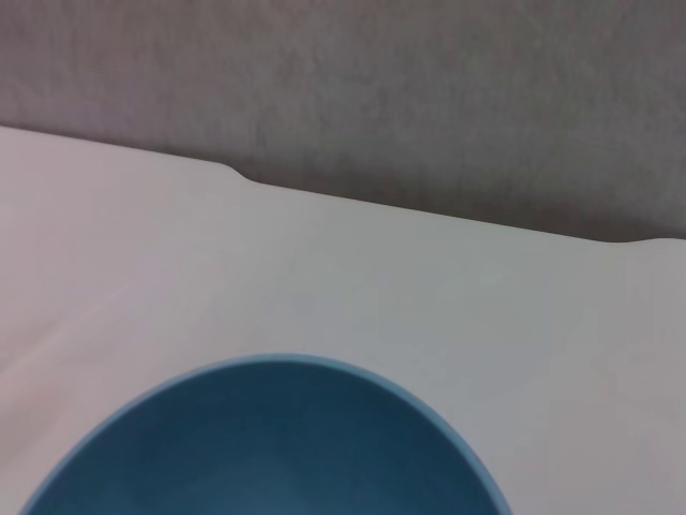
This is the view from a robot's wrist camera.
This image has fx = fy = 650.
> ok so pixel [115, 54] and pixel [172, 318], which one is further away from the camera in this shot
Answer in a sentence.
Pixel [115, 54] is more distant.
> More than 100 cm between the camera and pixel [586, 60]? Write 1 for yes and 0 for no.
0
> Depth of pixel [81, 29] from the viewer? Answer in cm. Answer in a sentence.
I'd say 63.6 cm.
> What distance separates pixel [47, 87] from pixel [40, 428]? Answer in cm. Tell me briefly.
roughly 45.7 cm
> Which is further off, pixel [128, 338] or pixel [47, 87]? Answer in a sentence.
Pixel [47, 87], it's more distant.
